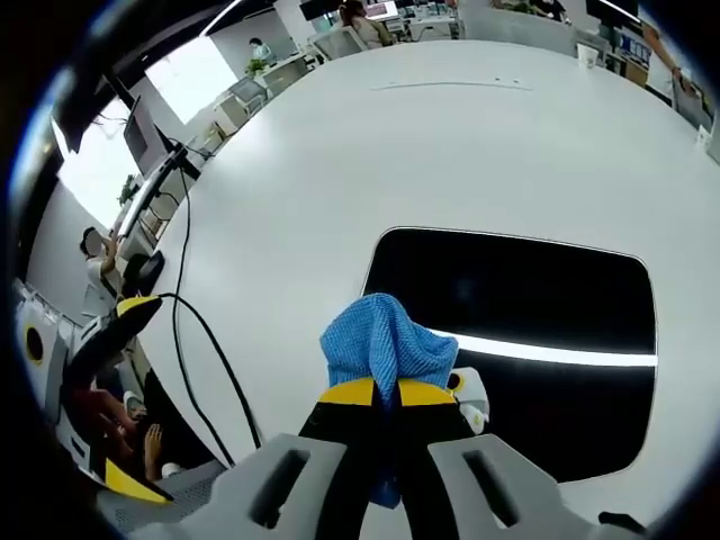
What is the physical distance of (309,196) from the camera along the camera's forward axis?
0.805 ft

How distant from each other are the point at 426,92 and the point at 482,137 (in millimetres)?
178

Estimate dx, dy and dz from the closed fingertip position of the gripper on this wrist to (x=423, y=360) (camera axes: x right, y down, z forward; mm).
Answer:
(13, -15, -23)

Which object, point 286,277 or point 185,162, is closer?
point 286,277

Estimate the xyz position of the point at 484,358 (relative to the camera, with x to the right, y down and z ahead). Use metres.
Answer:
(0.065, 0.049, 0.122)

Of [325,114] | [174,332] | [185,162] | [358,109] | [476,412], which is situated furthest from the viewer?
[185,162]

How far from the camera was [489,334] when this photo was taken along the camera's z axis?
0.416 ft

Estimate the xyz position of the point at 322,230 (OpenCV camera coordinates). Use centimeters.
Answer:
(-4.7, -4.1, 21.4)

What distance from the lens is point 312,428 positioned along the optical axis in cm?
6.6

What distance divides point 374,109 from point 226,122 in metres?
4.393

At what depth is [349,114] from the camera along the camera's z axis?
329mm

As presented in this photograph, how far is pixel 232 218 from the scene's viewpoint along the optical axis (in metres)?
0.286

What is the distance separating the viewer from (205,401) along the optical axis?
169mm

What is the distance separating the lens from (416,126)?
10.05 inches

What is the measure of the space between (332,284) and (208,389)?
0.171 metres

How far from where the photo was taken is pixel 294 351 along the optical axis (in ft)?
0.546

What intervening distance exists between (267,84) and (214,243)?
346.7cm

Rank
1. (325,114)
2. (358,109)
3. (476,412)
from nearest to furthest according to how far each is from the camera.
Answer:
(476,412)
(358,109)
(325,114)

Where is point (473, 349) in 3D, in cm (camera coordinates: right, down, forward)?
(5.9, 4.4, 12.6)

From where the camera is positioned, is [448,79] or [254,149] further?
[254,149]

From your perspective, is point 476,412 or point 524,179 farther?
point 524,179

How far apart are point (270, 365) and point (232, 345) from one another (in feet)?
0.179

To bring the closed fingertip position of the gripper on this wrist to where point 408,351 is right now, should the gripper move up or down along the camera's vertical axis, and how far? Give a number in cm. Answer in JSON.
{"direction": "up", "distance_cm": 1.9}

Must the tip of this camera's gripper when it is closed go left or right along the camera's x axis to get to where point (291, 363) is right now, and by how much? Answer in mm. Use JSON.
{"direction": "left", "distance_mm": 72}

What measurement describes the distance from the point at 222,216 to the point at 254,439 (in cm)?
30.7

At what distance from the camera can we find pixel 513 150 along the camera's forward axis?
0.636ft

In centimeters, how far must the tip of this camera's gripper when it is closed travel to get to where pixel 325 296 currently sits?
8.0
